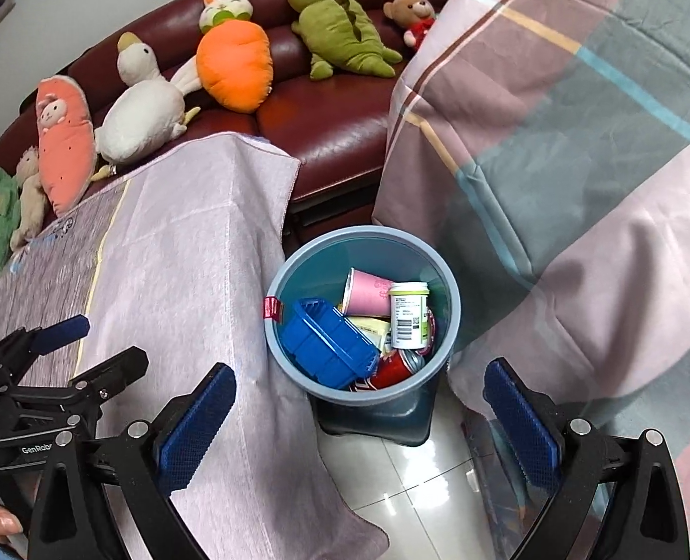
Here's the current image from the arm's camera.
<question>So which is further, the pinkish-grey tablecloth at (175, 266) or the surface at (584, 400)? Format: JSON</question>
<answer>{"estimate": "pinkish-grey tablecloth at (175, 266)"}</answer>
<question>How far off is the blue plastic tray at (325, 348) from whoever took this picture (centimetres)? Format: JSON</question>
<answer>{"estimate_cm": 33.5}</answer>
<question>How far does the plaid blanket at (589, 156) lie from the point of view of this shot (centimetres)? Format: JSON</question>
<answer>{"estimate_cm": 18.2}</answer>
